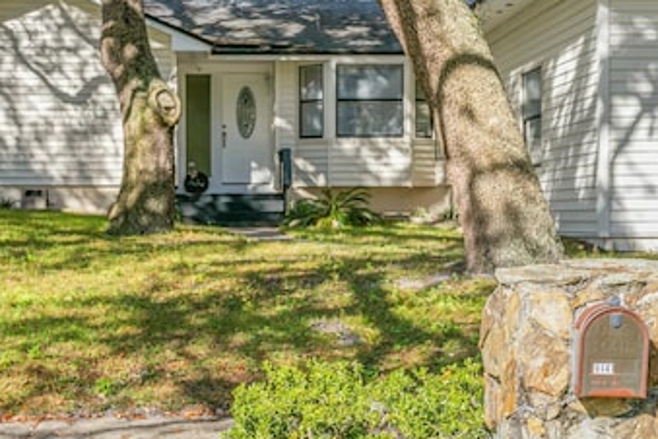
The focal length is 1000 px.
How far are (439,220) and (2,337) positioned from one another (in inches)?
491

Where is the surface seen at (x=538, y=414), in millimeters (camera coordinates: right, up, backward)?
(716, -667, -3449)

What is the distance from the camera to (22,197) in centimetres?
1825

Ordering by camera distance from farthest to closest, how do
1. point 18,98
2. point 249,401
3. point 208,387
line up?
1. point 18,98
2. point 208,387
3. point 249,401

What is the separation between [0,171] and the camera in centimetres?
1824

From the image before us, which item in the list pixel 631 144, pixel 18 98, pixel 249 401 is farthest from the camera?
pixel 18 98

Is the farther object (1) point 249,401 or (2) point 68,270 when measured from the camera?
(2) point 68,270

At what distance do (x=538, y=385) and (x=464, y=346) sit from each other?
3.69 meters

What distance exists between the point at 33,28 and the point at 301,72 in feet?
16.5

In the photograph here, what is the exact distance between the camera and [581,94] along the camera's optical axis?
13.2 metres

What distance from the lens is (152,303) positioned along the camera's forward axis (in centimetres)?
836

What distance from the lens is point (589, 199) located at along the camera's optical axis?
12.9m

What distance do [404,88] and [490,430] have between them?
15373 millimetres

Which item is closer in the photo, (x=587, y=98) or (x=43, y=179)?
(x=587, y=98)

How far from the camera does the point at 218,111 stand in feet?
64.4

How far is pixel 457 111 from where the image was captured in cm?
791

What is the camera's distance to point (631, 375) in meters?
3.36

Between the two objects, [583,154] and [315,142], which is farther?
[315,142]

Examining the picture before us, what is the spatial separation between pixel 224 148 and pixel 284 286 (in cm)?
1082

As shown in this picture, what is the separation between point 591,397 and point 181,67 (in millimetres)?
16689

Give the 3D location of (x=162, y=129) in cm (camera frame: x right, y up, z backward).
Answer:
(-211, 114, -1261)

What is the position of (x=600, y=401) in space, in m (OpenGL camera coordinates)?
(0.93, -0.62, -3.46)

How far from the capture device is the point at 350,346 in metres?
7.24
